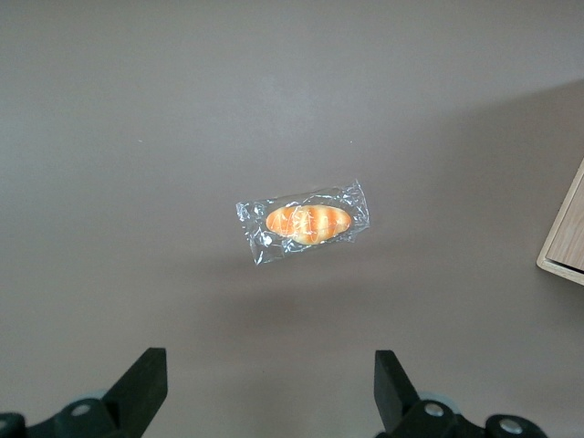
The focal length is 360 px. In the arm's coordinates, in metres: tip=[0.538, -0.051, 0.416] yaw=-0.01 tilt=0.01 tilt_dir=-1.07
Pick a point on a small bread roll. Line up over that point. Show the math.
Small bread roll: pixel (308, 224)
Going straight down, the gripper lands at: (283, 213)
Error right in the image ~ 0.038 m
Error up in the image ~ -0.016 m
Image right, in the arm's axes = (cos(yaw), sin(yaw)) = (cos(-0.01), sin(-0.01)) = (1.000, -0.010)
Image up, in the arm's axes = (-sin(yaw), cos(yaw)) = (0.010, 1.000)
Move = error right * image right + error up * image up = 0.038 * (1.000, -0.010) + (-0.016) * (0.010, 1.000) = (0.038, -0.016) m
Target = tip + move = (0.538, -0.051) + (0.038, -0.016) = (0.576, -0.067) m
Length of the move = sqrt(0.038**2 + (-0.016)**2) = 0.041 m
Already lined up (within 0.02 m)? 0.041 >= 0.02, so no
